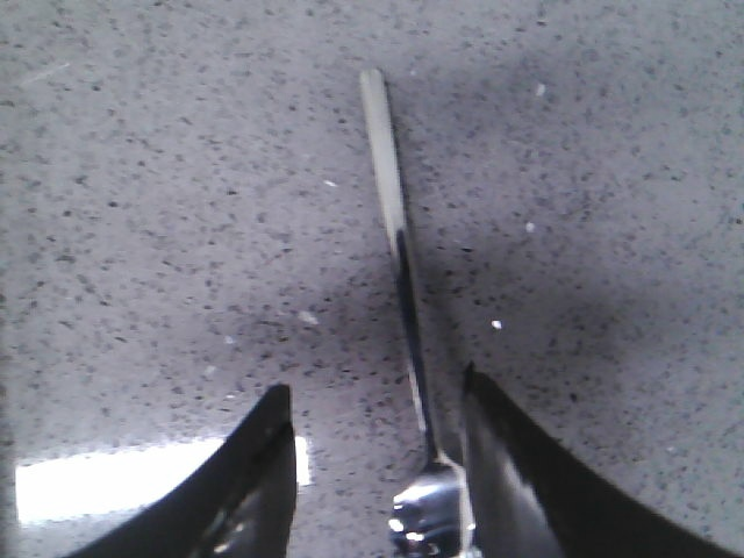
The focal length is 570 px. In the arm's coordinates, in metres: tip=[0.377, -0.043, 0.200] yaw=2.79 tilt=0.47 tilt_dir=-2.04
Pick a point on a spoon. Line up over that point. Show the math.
Spoon: pixel (430, 522)
Going straight down, the gripper lands at: (368, 381)
Gap right in the picture ≈ 0.020 m
Gap up in the picture ≈ -0.048 m
Picture right, in the arm's axes = (cos(yaw), sin(yaw)) = (cos(2.79), sin(2.79)) = (-0.939, 0.344)
Picture up, in the arm's axes = (-sin(yaw), cos(yaw)) = (-0.344, -0.939)
Move = gap right * picture right + gap up * picture up = 0.020 * (-0.939, 0.344) + (-0.048) * (-0.344, -0.939) = (-0.002, 0.052) m
New position = tip + move = (0.377, -0.043) + (-0.002, 0.052) = (0.375, 0.009) m
Length of the move = sqrt((-0.002)^2 + 0.052^2) = 0.052 m
Already lined up (within 0.02 m)? 0.052 >= 0.02, so no
